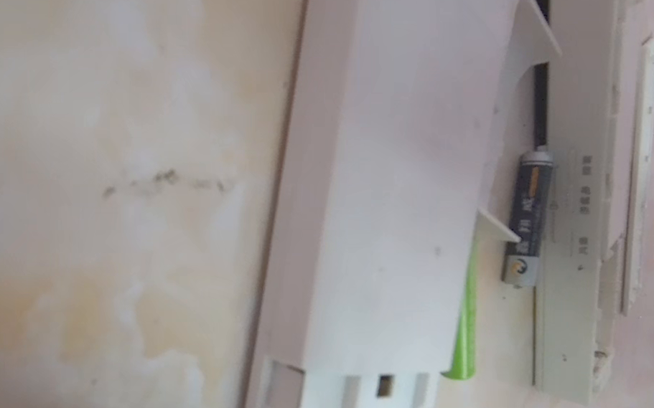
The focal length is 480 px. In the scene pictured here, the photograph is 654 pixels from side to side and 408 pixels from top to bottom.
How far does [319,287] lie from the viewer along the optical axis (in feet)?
0.267

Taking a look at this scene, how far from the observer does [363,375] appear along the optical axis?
90mm

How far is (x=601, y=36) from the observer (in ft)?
0.557

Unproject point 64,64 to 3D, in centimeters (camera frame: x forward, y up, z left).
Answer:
(6.3, 1.7, 3.5)

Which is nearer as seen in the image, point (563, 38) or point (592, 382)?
point (563, 38)

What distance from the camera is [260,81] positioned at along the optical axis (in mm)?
88

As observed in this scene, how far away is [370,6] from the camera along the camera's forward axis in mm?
89

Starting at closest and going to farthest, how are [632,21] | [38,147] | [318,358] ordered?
[38,147] < [318,358] < [632,21]

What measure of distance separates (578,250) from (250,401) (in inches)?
5.87

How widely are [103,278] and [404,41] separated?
0.213 ft

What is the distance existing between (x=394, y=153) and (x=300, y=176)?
0.061 feet

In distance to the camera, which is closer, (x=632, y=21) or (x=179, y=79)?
(x=179, y=79)

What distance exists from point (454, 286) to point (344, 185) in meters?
0.042

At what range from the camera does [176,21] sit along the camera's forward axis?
76 mm

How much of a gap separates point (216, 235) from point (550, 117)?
0.466 ft

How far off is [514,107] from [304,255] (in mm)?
118

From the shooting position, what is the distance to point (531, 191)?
0.176 metres

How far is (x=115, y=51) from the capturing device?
6.8 cm

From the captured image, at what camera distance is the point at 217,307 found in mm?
82

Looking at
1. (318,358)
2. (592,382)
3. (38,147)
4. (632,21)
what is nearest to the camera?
(38,147)

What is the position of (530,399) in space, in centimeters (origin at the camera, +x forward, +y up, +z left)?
(21.7, -8.2, -8.9)

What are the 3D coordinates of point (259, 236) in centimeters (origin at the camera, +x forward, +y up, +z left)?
(8.9, -0.6, 1.3)
